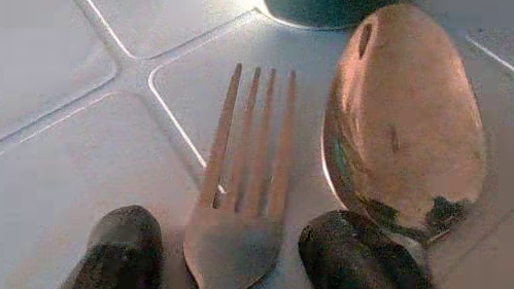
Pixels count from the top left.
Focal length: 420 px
The span of the spoon at (404, 117) from edge to edge is 45 millimetres.
The distance between the lens and the fork at (228, 219) is 103 millimetres.
The spoon at (404, 117) lies at roughly 104 millimetres from the camera.
In the real scene, the spoon at (404, 117) and the fork at (228, 219) are separated by 51 millimetres, point to point.
